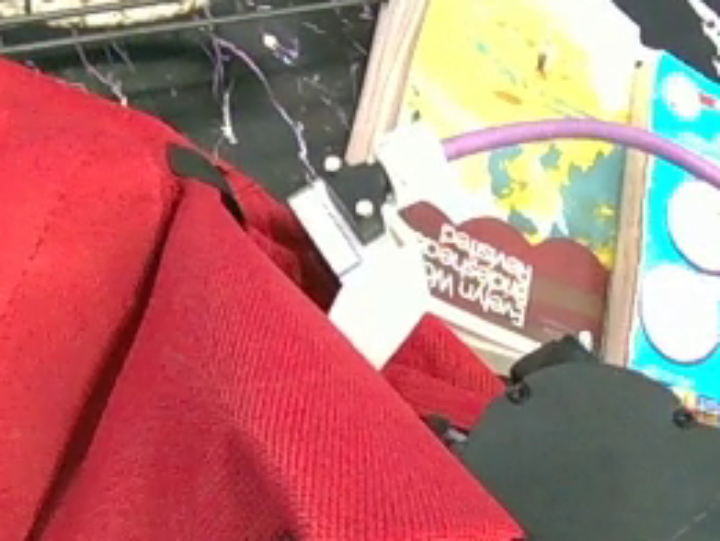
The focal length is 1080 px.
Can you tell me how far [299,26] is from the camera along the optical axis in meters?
0.544

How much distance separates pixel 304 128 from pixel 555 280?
0.138 m

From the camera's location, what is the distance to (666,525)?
221 millimetres

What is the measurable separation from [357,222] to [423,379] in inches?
3.08

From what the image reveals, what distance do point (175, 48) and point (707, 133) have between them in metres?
0.257

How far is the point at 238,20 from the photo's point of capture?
52.4cm

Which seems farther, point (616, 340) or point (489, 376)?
point (616, 340)

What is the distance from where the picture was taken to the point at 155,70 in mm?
515

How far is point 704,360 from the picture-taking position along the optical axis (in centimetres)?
48.3

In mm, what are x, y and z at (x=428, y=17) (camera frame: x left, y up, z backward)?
(-29, 105, -476)

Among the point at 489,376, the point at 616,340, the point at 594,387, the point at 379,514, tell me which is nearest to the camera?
the point at 379,514

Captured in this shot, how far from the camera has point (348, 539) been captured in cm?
12.7

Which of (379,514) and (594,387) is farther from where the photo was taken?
(594,387)

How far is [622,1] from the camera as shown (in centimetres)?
60.1

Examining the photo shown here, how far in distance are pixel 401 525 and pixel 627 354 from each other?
0.357 m

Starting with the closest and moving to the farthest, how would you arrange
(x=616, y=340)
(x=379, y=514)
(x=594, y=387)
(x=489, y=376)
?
(x=379, y=514), (x=594, y=387), (x=489, y=376), (x=616, y=340)

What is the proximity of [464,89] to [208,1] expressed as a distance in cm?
11.9

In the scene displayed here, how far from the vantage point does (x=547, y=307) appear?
477 mm

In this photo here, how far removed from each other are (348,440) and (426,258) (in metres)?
0.309

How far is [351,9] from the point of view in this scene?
0.557 meters

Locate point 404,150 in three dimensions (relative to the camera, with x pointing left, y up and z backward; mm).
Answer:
(-13, 35, -334)

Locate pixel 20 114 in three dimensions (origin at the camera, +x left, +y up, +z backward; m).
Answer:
(0.118, 0.053, -0.383)

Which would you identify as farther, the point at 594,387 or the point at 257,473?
the point at 594,387
